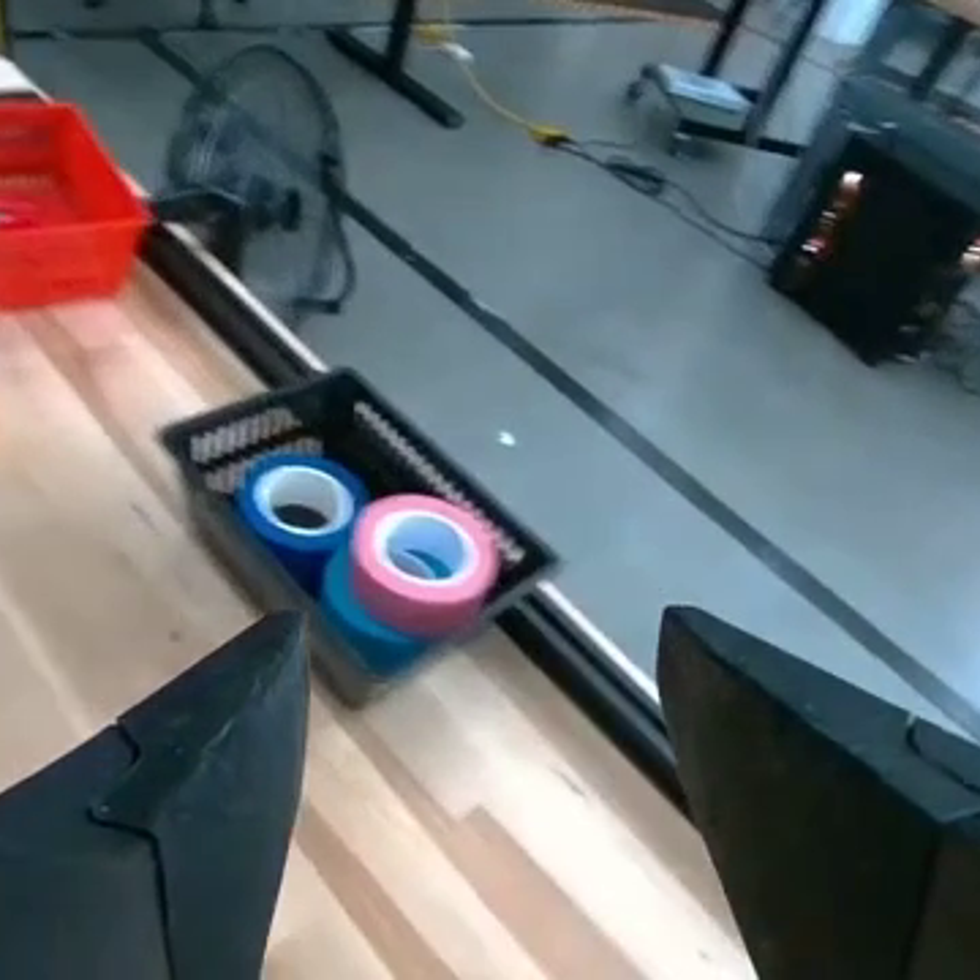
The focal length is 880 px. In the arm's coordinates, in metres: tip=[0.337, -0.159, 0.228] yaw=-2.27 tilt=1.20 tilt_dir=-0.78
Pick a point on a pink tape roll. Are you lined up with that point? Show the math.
Pink tape roll: at (428, 553)
Where the gripper would land if lowered vertically: below the image
Error right in the image ≈ 0.036 m
Error up in the image ≈ 0.206 m
Image right, in the arm's axes = (cos(yaw), sin(yaw)) = (cos(-2.27), sin(-2.27)) = (-0.644, -0.765)
Image up, in the arm's axes = (-sin(yaw), cos(yaw)) = (0.765, -0.644)
Move = error right × image right + error up × image up = 0.036 × (-0.644, -0.765) + 0.206 × (0.765, -0.644) = (0.134, -0.160) m
Target = tip + move = (0.337, -0.159) + (0.134, -0.160) = (0.471, -0.319) m
Length of the move = √(0.134² + (-0.160)²) = 0.209 m
Lined up (within 0.02 m)? 0.209 ≥ 0.02, so no
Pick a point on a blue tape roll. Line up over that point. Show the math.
Blue tape roll: at (300, 504)
Where the gripper would land if lowered vertically: below the image
Error right in the image ≈ -0.024 m
Error up in the image ≈ 0.245 m
Image right, in the arm's axes = (cos(yaw), sin(yaw)) = (cos(-2.27), sin(-2.27)) = (-0.644, -0.765)
Image up, in the arm's axes = (-sin(yaw), cos(yaw)) = (0.765, -0.644)
Move = error right × image right + error up × image up = -0.024 × (-0.644, -0.765) + 0.245 × (0.765, -0.644) = (0.203, -0.139) m
Target = tip + move = (0.337, -0.159) + (0.203, -0.139) = (0.540, -0.298) m
Length of the move = √(0.203² + (-0.139)²) = 0.246 m
Lined up before the move (within 0.02 m)? 0.246 ≥ 0.02, so no
